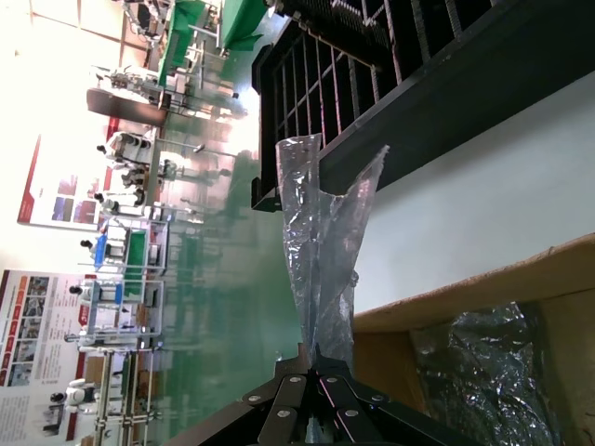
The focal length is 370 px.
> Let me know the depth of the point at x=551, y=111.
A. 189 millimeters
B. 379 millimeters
B
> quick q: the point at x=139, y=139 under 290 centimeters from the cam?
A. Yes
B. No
B
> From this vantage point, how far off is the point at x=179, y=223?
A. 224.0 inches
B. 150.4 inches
A
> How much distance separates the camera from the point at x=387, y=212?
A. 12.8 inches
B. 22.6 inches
B
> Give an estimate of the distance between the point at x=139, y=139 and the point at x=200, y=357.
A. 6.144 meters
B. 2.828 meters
B
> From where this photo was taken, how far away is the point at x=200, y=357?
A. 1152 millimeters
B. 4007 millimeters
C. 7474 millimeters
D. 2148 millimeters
B
